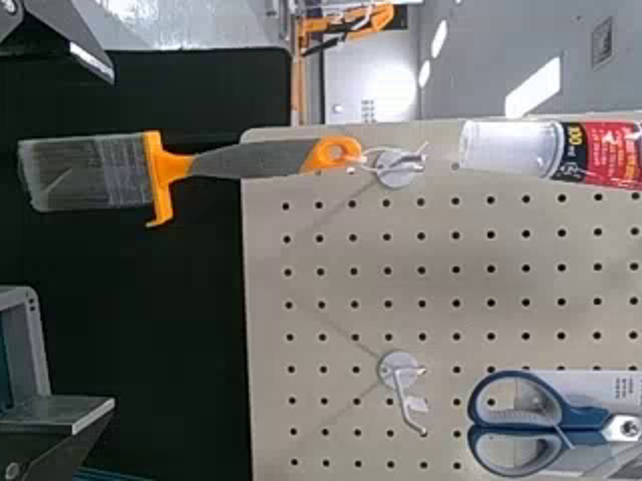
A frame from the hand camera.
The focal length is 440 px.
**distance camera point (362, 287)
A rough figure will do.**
Maybe 38 cm.

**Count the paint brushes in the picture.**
There is one paint brush.

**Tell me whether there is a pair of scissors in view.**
Yes, there is.

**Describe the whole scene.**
A beige pegboard with metal hooks fills much of the view, holding a brush with a grey and orange handle. Blue-handled scissors and a clear container with a red and black label are on the right. Dark gripper parts show at the left edge, beside a large black area.

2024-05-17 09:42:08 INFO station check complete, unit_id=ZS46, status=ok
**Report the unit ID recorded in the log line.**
ZS46

